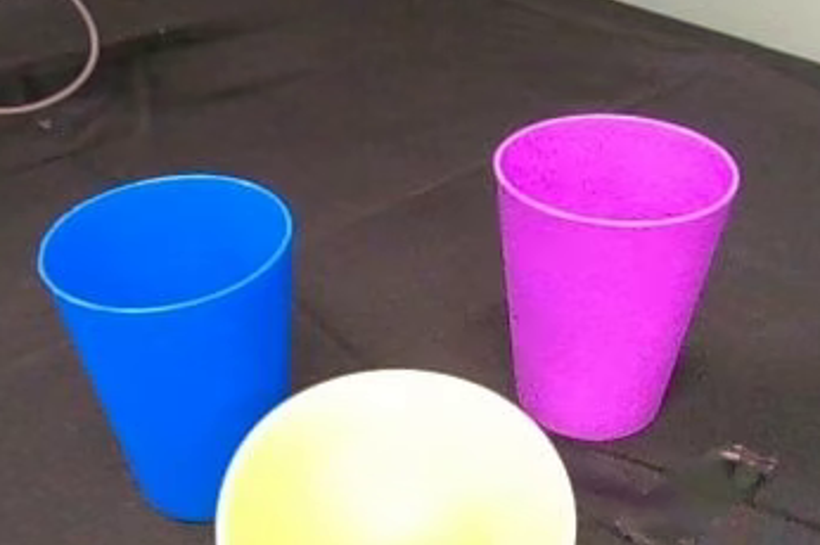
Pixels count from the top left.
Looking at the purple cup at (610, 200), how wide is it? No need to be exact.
Around 5cm, I'd say.
